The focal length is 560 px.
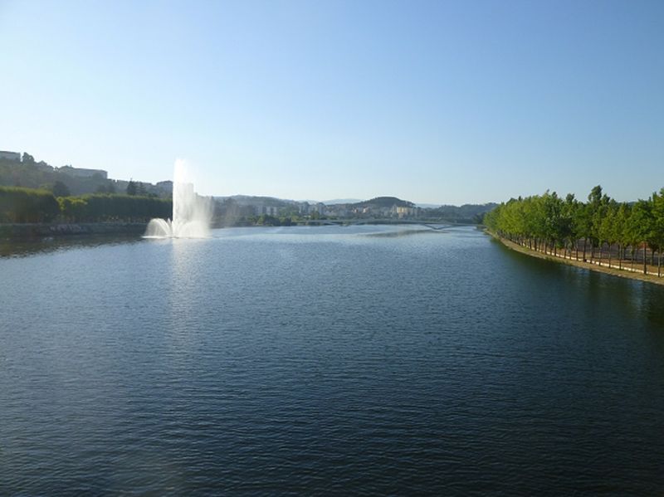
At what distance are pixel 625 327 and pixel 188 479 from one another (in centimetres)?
3311

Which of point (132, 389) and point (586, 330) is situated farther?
point (586, 330)

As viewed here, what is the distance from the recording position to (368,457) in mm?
19531

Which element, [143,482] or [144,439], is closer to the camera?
[143,482]

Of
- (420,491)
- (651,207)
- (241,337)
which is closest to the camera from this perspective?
(420,491)

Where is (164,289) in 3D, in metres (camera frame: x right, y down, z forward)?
(-16.49, 4.09, 55.44)

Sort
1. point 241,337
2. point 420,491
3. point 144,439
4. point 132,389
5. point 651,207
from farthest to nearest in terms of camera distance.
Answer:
point 651,207
point 241,337
point 132,389
point 144,439
point 420,491

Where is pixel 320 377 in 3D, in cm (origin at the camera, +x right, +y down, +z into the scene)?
(-55, 634, 2770)

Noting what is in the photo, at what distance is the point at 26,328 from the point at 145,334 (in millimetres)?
8604

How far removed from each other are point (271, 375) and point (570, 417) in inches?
537

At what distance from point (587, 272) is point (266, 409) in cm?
6008

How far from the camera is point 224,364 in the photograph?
96.9 feet

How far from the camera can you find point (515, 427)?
22.0 meters

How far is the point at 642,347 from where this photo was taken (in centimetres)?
3394

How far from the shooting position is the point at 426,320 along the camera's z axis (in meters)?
41.0

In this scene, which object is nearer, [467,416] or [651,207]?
[467,416]

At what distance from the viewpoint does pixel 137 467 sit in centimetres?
1861

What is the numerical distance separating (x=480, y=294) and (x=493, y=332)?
54.9ft

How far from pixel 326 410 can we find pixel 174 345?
43.9ft

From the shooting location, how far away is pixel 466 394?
25.5 metres

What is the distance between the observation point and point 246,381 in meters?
27.0

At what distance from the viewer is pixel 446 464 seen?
19156 mm

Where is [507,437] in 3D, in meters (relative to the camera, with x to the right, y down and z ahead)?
(6.60, 7.11, 21.12)
